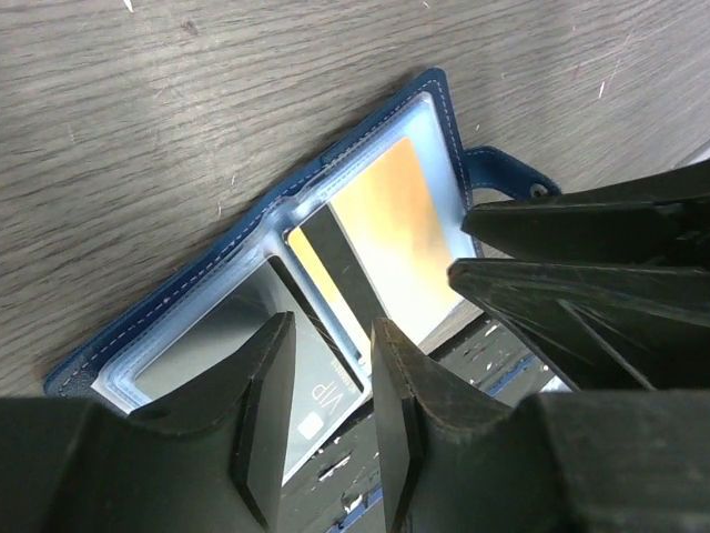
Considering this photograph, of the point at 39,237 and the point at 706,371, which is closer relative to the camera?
the point at 39,237

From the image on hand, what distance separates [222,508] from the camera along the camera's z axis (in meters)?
0.061

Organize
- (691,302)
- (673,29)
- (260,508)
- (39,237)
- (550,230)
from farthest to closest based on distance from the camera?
(673,29) > (550,230) > (691,302) > (39,237) > (260,508)

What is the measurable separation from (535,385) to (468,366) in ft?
0.322

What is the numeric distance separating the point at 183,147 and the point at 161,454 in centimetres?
9.8

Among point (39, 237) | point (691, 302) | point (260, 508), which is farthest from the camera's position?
point (691, 302)

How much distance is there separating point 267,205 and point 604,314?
11.2 centimetres

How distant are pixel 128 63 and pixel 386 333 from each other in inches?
3.56

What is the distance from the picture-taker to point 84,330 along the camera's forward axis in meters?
0.125

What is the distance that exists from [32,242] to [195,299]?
1.64 inches

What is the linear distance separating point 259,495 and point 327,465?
149 millimetres

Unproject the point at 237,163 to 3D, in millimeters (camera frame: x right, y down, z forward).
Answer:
(-34, -30, 138)

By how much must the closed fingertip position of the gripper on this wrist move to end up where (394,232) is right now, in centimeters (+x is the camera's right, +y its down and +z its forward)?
(2.2, -3.1, 2.7)

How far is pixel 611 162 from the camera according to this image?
0.312 metres

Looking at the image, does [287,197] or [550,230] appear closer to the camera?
[287,197]

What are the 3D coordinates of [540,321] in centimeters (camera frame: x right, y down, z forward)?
(6.4, 1.9, 16.6)

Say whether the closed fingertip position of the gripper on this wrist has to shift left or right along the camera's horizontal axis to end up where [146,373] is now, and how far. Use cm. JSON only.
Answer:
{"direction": "left", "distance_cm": 4.9}

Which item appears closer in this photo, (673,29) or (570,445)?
(570,445)

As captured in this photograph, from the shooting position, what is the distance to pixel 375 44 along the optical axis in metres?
0.156

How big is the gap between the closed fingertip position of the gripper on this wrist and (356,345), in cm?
3.9

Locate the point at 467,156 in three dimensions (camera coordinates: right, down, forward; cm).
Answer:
(4.6, -4.5, 19.8)

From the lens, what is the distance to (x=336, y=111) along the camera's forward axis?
15.4cm

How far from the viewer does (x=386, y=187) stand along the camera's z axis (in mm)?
165

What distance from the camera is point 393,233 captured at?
0.575 feet

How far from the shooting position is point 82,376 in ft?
0.403

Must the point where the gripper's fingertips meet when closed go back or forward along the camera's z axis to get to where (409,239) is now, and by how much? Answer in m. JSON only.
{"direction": "forward", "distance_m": 0.034}

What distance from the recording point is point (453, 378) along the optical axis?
3.74 inches
